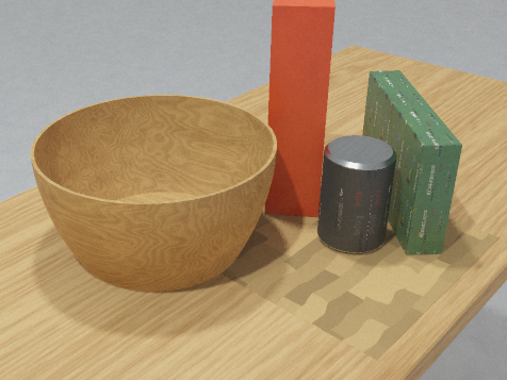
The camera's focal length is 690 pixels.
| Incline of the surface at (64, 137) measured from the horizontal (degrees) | 83 degrees |
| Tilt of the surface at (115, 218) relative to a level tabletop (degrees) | 85 degrees |
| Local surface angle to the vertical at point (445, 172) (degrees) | 0 degrees |
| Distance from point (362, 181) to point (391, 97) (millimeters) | 139 mm |
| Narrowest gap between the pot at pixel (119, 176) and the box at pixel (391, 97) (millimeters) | 138 mm |
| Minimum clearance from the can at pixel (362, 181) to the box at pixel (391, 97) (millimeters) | 13 mm |
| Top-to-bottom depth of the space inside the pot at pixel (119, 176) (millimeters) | 115 mm |
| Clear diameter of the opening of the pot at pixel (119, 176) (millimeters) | 245 mm |
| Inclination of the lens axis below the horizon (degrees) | 30 degrees |
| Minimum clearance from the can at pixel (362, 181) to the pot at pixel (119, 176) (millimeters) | 52 mm |
